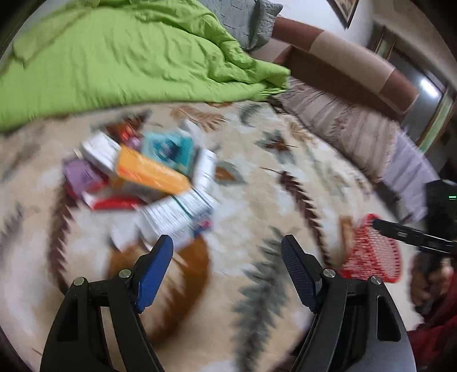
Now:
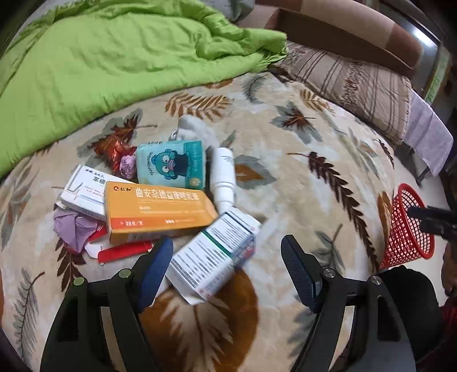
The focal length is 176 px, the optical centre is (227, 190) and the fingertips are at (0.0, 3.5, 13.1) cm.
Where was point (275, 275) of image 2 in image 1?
[229, 249]
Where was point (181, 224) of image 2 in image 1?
[164, 188]
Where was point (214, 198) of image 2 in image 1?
[193, 182]
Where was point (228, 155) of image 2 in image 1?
[211, 155]
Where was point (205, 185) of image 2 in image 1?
[188, 172]
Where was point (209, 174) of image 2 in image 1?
[194, 165]
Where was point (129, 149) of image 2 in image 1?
[137, 134]
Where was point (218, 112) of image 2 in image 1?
[213, 125]
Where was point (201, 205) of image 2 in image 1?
[181, 182]
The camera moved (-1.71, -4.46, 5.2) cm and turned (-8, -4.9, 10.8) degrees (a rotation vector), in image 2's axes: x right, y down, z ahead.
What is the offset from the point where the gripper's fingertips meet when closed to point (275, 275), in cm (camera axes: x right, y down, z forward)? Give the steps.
Same point in image 1: (229, 249)
Lens distortion: too large to triangulate
Estimated depth: about 15.3 cm
Right of the camera: about 4.7 cm
Down from the camera: about 8.2 cm
Offset = (right, down, depth) - fingertips = (4.7, 8.2, 15.3) - (0.0, 3.5, 13.1) = (4.7, 4.7, 2.2) cm
If I closed now, would that point be between the fingertips? no
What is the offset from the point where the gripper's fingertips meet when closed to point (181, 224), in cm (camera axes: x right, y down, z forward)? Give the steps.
Same point in image 1: (164, 188)
Lens distortion: small
With the camera's turn undone = (164, 188) rotated by (8, 4.9, -10.8) degrees = (179, 174)
Disparity in y = 174 - 224 = -50 px
Pixels from centre = 174 - 190 = -16 px
Depth = (focal length * move down - pixels from centre * move ahead) / disparity = (176 * (-4.46) - (-16) * 5.2) / (-50) = (-784.96 - (-83.2)) / (-50) = -701.76 / (-50) = 14.0 cm
Right of the camera: about -3.8 cm
Down from the camera: about 2.8 cm
Offset = (right, down, depth) - fingertips = (-3.8, 2.8, 14.0) - (0.0, 3.5, 13.1) = (-3.8, -0.7, 0.9) cm
If I closed now, would that point be between the fingertips? maybe
